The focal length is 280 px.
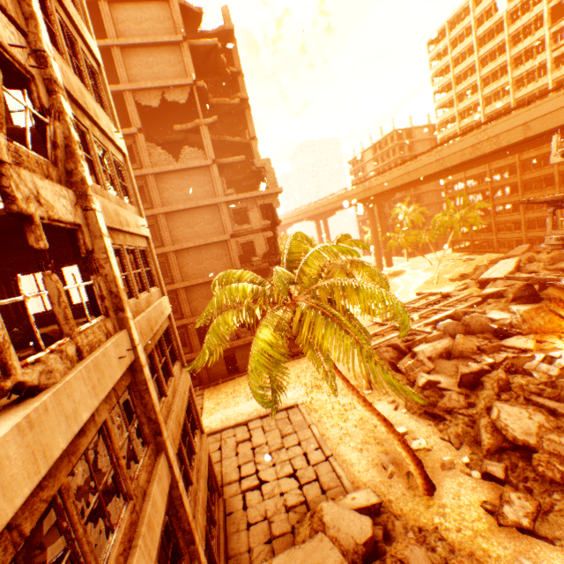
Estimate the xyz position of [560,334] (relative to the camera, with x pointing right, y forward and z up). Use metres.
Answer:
(18.69, 18.95, -3.52)

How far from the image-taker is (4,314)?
9.66m

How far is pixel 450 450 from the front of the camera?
12.3 m

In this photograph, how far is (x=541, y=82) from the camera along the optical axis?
39188mm

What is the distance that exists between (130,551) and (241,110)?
32204 millimetres

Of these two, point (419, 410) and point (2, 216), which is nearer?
point (2, 216)

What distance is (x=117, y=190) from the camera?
8.71 meters

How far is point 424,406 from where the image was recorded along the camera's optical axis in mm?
15016

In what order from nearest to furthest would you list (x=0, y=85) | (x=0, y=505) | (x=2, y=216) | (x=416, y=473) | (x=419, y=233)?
(x=0, y=505) → (x=0, y=85) → (x=2, y=216) → (x=416, y=473) → (x=419, y=233)

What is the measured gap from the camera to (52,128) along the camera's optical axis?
523cm

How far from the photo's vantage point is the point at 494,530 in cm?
916

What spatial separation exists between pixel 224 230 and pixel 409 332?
1867cm

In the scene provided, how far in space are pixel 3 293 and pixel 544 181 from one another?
60129mm

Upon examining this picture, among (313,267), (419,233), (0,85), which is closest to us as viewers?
(0,85)

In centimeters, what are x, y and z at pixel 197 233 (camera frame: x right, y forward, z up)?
(-711, 2383, 413)

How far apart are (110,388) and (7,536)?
2340mm

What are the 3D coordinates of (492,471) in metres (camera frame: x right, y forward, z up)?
(7.89, 10.59, -7.13)

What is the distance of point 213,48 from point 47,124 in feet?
80.3

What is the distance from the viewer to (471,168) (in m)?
48.0

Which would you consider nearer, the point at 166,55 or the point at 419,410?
the point at 419,410

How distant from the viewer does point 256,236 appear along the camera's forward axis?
81.9 feet

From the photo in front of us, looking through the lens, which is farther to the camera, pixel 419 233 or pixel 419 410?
pixel 419 233

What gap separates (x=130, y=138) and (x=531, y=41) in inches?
2137
